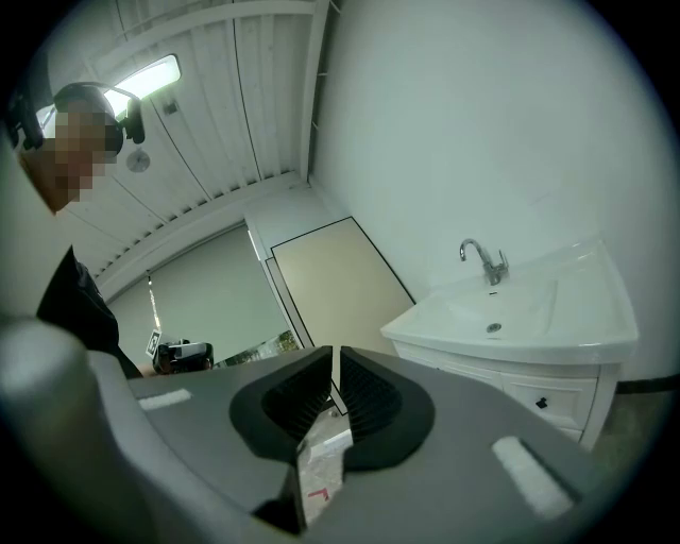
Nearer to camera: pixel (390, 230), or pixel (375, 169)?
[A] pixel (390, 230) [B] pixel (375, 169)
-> [B] pixel (375, 169)
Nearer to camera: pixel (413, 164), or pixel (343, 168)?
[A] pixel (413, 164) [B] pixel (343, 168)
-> [A] pixel (413, 164)
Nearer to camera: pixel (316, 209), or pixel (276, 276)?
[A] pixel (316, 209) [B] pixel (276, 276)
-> [B] pixel (276, 276)
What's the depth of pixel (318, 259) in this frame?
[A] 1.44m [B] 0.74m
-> [A] 1.44m
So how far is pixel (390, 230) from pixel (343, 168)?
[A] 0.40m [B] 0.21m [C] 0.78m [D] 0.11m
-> [C] 0.78m
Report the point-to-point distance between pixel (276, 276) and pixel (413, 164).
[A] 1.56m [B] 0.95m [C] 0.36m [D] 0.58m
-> [A] 1.56m
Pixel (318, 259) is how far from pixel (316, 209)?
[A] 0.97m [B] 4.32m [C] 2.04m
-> [A] 0.97m
